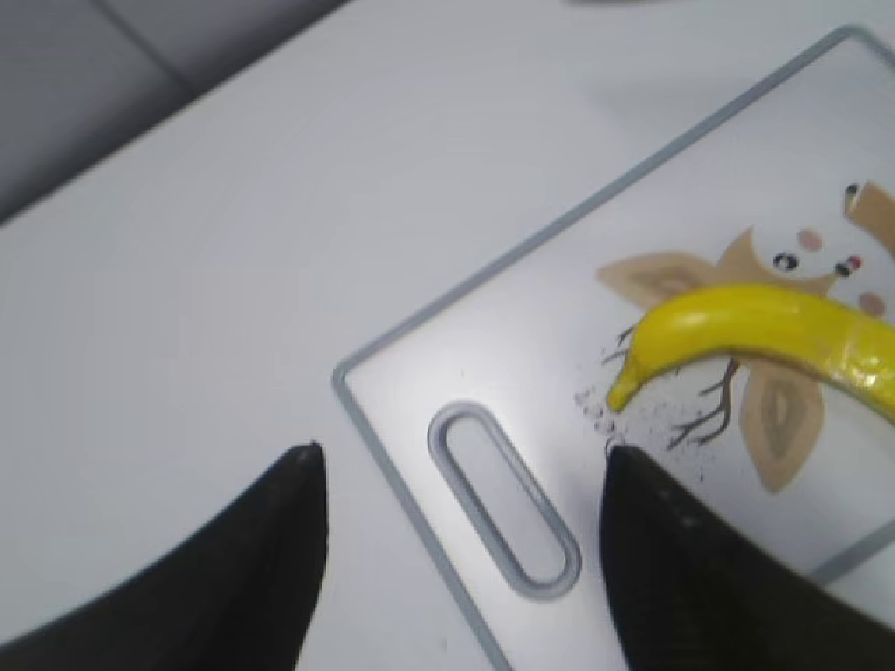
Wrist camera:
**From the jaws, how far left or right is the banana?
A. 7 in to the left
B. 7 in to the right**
B.

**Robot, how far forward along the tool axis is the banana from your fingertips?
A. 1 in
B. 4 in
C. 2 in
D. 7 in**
D.

